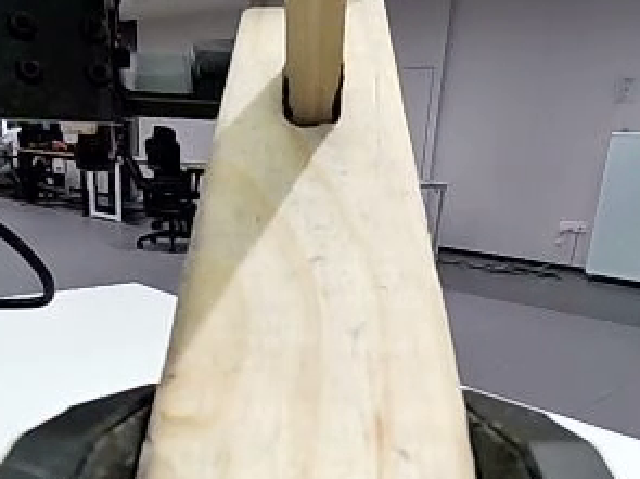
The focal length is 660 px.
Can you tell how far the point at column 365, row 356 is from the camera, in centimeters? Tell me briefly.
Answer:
The range from the camera to the point at column 365, row 356 is 8.2 centimeters.
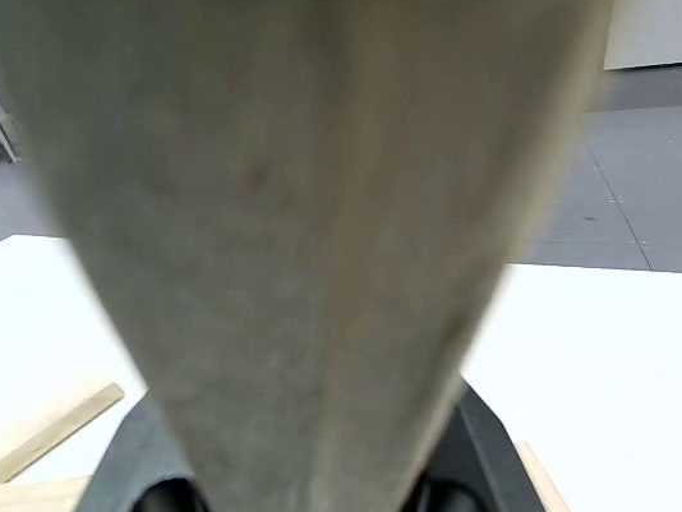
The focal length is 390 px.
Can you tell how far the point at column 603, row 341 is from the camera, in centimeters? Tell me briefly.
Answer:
The range from the camera to the point at column 603, row 341 is 29.1 centimeters.
